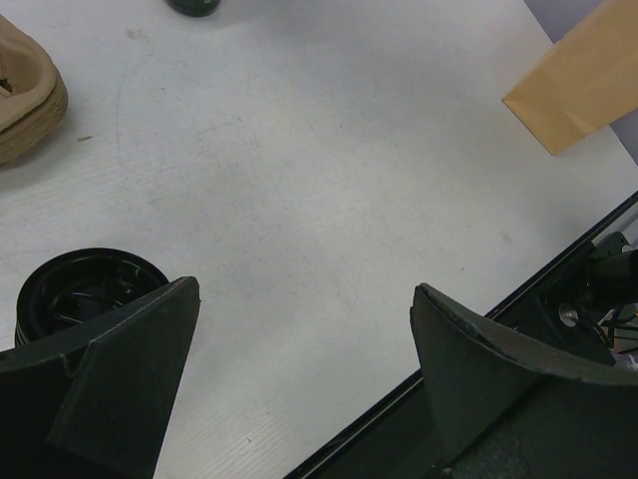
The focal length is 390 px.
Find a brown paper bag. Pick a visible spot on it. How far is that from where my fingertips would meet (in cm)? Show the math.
Where the fingertips would meet: pixel (303, 289), depth ≈ 14.9 cm
Brown paper bag: pixel (581, 87), depth ≈ 48.4 cm
Forward = object depth - fingertip depth = 48.4 - 14.9 = 33.5 cm
Right of the fingertips ≈ 33.6 cm
Down from the fingertips ≈ -21.3 cm
Straight-line distance = sqrt(forward^2 + right^2 + down^2) = sqrt(33.5^2 + 33.6^2 + (-21.3)^2) = 52.0 cm
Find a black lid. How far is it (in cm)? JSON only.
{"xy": [81, 284], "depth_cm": 26.4}
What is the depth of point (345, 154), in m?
0.441
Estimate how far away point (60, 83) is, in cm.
30.0
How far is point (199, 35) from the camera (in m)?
0.422
